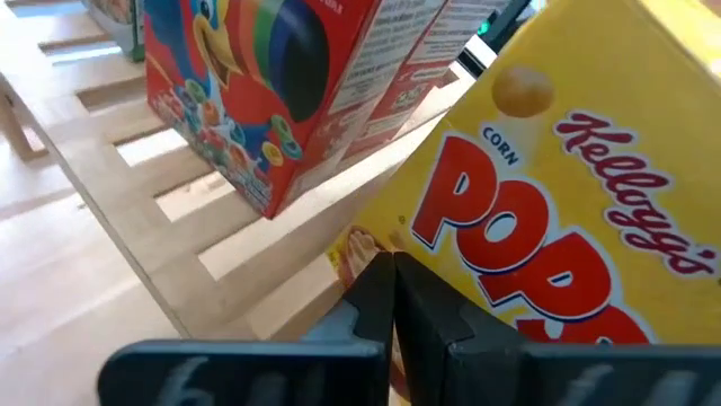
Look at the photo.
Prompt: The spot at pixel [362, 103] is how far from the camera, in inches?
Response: 4 in

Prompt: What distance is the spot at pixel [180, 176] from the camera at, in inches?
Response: 5 in

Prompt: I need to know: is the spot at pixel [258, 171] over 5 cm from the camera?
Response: Yep

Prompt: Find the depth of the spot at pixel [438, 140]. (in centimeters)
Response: 9 cm

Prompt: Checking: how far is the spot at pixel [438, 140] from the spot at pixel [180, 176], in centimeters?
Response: 10 cm

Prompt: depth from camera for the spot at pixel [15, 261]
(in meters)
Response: 0.24 m

